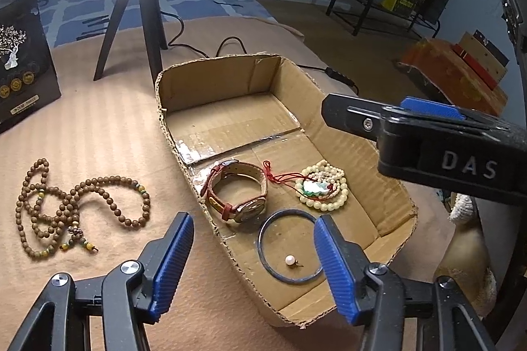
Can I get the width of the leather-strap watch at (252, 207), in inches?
2.2 in
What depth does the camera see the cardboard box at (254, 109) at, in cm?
31.6 cm
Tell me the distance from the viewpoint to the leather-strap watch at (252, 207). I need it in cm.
20.9 cm
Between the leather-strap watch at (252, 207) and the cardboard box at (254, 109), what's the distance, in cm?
14.7 cm
